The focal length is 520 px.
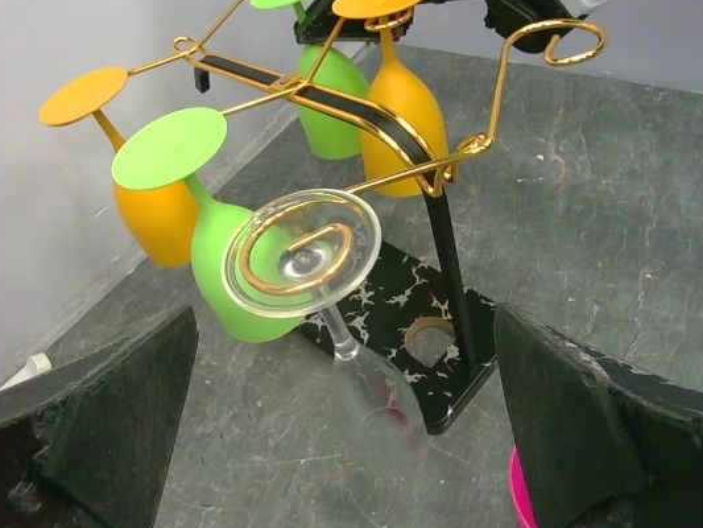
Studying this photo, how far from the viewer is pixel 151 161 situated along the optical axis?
306 millimetres

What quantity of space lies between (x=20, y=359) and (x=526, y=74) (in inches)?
30.63

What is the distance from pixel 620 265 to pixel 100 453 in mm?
531

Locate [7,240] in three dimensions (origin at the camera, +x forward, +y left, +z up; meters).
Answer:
(0.558, 0.378, 0.026)

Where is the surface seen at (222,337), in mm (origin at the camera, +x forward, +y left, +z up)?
(582, 146, -82)

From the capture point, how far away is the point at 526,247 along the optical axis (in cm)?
55.8

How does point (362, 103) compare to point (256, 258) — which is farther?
point (362, 103)

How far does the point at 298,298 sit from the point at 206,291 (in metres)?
0.19

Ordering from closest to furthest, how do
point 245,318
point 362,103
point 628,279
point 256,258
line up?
point 256,258, point 362,103, point 245,318, point 628,279

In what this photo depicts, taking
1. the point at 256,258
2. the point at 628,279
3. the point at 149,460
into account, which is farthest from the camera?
the point at 628,279

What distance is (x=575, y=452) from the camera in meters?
0.10

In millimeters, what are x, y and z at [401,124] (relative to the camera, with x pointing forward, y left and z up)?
(295, -29, 81)

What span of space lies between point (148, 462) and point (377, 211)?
0.55m

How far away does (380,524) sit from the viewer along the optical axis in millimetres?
425

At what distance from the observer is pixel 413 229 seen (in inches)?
24.14

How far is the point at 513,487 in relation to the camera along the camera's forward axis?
26.8cm

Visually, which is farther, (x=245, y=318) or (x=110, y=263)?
(x=110, y=263)

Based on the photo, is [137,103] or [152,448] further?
[137,103]

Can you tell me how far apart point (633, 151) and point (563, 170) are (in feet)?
0.28

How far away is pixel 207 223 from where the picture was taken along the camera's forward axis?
353mm

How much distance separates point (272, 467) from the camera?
0.47 metres

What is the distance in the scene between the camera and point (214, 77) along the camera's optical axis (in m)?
0.69

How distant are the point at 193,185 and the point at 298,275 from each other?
5.84 inches
